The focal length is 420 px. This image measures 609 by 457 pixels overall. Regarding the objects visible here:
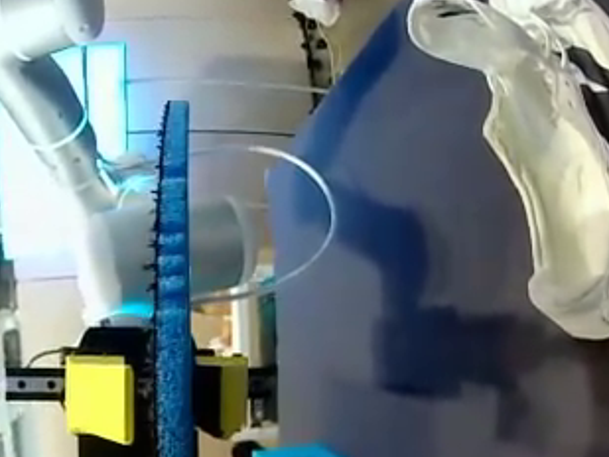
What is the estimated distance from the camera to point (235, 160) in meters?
2.333

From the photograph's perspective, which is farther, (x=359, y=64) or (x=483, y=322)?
(x=359, y=64)

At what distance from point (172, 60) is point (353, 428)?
2265 mm

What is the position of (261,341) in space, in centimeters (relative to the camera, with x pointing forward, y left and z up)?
(191.8, 20.0, -53.5)

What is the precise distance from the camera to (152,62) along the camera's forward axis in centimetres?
221.9

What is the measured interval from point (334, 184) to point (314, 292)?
0.223 m

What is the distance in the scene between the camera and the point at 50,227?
1702 millimetres

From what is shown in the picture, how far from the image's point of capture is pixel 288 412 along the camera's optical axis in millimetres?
943

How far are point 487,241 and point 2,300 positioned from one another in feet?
23.853

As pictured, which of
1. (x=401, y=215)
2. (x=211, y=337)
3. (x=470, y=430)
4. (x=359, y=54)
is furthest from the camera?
(x=211, y=337)

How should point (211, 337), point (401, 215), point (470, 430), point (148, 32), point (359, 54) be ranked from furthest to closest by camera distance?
point (148, 32) → point (211, 337) → point (359, 54) → point (401, 215) → point (470, 430)

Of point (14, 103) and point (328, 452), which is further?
point (328, 452)

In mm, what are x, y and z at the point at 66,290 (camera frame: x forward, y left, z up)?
(2058, 1335, -315)

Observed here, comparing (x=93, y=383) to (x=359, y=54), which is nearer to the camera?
(x=93, y=383)

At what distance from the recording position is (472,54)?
0.237 metres

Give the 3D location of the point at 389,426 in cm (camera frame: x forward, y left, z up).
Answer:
(52.9, -13.1, -26.2)

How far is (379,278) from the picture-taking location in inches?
23.49

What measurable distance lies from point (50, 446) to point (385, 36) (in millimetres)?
2736

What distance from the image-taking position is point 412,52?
497mm

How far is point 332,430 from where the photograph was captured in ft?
2.312

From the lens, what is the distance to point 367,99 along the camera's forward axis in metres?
0.624

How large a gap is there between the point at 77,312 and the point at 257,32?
2.080 m

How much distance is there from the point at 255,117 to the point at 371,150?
1.889 m
